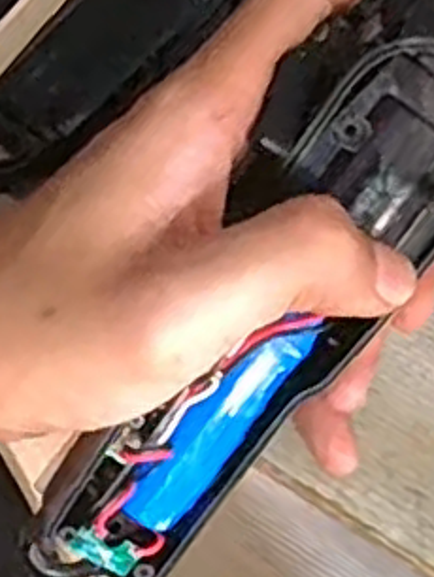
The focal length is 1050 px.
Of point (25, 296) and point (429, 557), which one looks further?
point (429, 557)

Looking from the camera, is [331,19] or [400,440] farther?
[400,440]

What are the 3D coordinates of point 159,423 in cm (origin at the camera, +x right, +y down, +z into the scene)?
(-1.4, 3.3, 25.2)

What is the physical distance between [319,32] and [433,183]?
0.143 ft

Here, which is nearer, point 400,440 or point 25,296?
point 25,296

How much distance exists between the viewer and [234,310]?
0.21 meters

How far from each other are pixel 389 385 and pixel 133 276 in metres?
0.10

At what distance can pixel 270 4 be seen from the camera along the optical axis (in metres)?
0.24

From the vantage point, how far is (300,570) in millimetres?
524

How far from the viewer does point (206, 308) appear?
21.2 centimetres

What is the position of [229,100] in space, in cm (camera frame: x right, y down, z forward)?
(0.2, -4.1, 23.5)

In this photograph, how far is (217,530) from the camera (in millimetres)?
527

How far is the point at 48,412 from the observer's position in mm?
230

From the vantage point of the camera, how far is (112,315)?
0.709 ft

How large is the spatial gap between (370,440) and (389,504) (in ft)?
0.06

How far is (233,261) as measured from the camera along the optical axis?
21.2 centimetres

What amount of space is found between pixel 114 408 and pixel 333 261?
0.06 metres

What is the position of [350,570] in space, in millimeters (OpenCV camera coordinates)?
(66, 140, 523)

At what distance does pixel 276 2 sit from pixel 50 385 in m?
0.10

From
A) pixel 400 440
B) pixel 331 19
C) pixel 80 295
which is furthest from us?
pixel 400 440

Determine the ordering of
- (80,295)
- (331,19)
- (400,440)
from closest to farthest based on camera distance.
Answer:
(80,295) < (331,19) < (400,440)

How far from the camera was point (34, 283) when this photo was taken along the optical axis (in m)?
0.23

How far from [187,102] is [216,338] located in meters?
0.06
